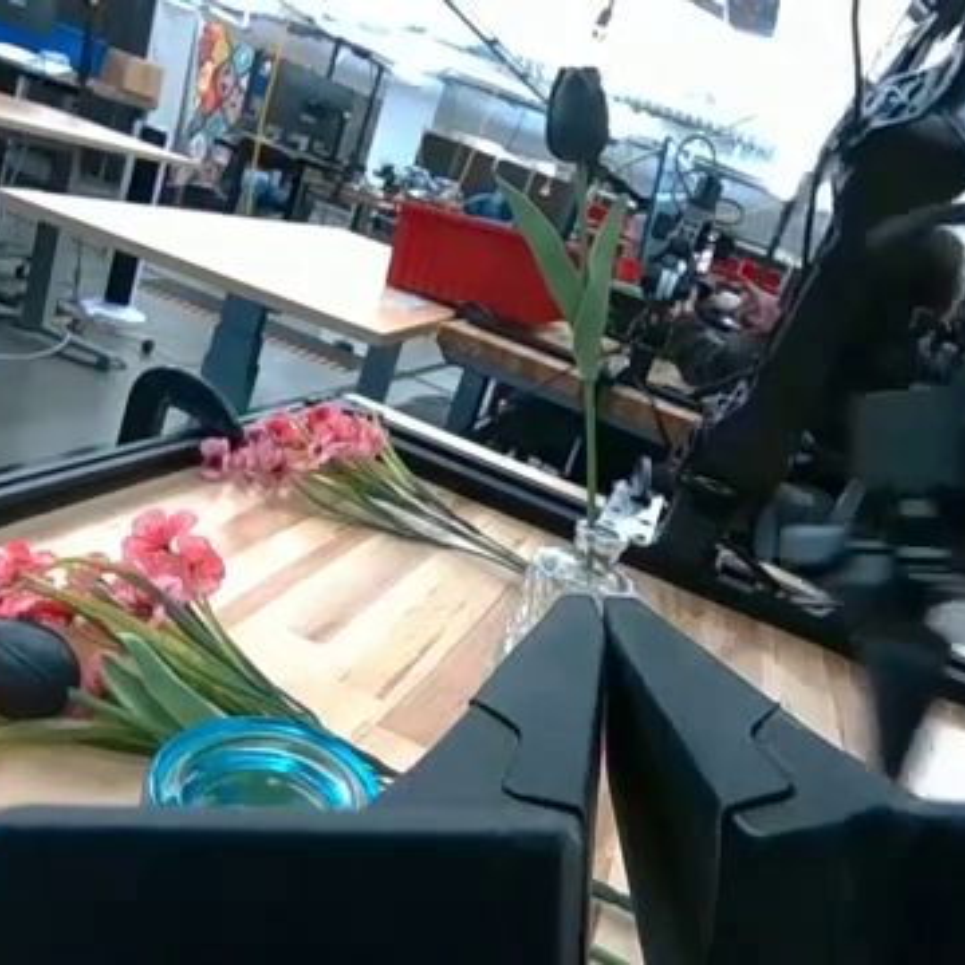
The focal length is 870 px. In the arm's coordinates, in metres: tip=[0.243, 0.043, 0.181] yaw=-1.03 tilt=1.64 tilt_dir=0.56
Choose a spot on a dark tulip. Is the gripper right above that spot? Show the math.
Dark tulip: pixel (17, 666)
Spot straight below the gripper: below the image
Error right in the image ≈ -0.165 m
Error up in the image ≈ 0.207 m
Image right, in the arm's axes = (cos(yaw), sin(yaw)) = (cos(-1.03), sin(-1.03)) = (0.515, -0.857)
Image up, in the arm's axes = (-sin(yaw), cos(yaw)) = (0.857, 0.515)
Move = error right * image right + error up * image up = -0.165 * (0.515, -0.857) + 0.207 * (0.857, 0.515) = (0.092, 0.248) m
Target = tip + move = (0.243, 0.043) + (0.092, 0.248) = (0.335, 0.291) m
Length of the move = sqrt(0.092^2 + 0.248^2) = 0.265 m
Lined up (within 0.02 m)? 0.265 >= 0.02, so no
